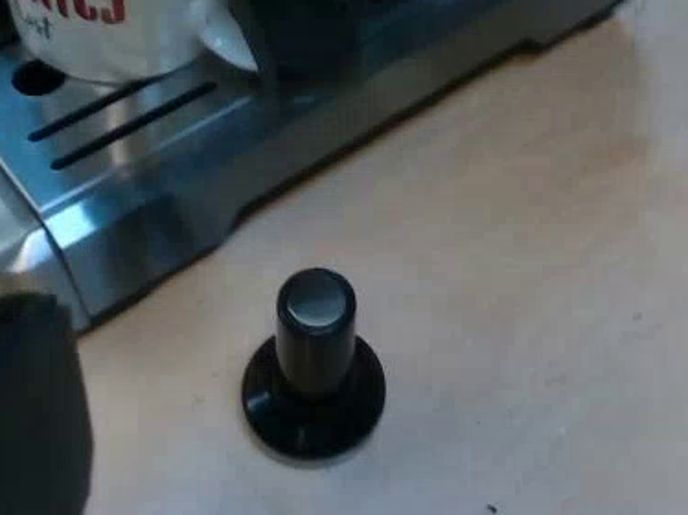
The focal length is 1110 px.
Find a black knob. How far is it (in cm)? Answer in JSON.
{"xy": [313, 381], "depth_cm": 35.9}
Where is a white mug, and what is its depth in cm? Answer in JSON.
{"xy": [109, 4], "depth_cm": 37.1}
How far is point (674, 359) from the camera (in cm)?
41.2
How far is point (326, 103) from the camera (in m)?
0.41
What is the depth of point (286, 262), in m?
0.43
